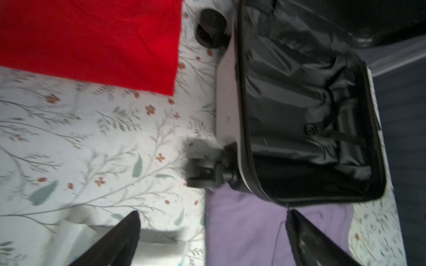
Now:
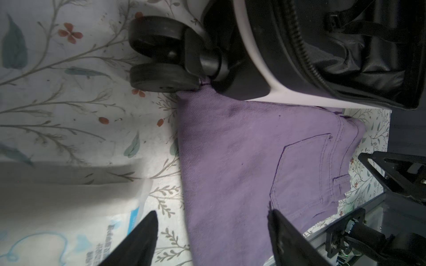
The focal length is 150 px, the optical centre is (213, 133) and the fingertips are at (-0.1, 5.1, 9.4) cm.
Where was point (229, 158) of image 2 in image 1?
[239, 230]
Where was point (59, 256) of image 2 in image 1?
out of view
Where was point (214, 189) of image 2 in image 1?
[228, 254]
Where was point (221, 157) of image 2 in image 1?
[233, 229]
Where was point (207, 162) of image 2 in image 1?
[224, 232]
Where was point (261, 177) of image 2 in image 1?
[262, 248]
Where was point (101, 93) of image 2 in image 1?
[168, 186]
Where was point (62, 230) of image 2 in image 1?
out of view
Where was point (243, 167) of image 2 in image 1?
[249, 238]
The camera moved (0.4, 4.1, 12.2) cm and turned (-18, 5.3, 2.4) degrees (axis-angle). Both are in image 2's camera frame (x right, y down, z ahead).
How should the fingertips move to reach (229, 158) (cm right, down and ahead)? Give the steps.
Match in image 1: (239, 230)
Lens distortion: small, but non-square pixels can throw off triangulation
Estimated depth ~ 18.4 cm
Right of the camera ~ 2.0 cm
Down from the camera ~ 2.9 cm
From the fingertips = (right, down, depth) - fingertips = (2.0, 2.9, 18.4) - (-0.1, 5.1, 9.4) = (2.1, -2.2, 9.0) cm
Is that point where the fingertips would close? no
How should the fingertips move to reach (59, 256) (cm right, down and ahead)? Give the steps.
Match in image 1: out of view, so can't triangulate
Estimated depth ~ 10.3 cm
Right of the camera ~ -10.6 cm
Down from the camera ~ 8.0 cm
From the fingertips = (right, down, depth) - fingertips = (-10.6, 8.0, 10.3) - (-0.1, 5.1, 9.4) = (-10.5, 2.9, 0.9) cm
Is that point where the fingertips would close? no
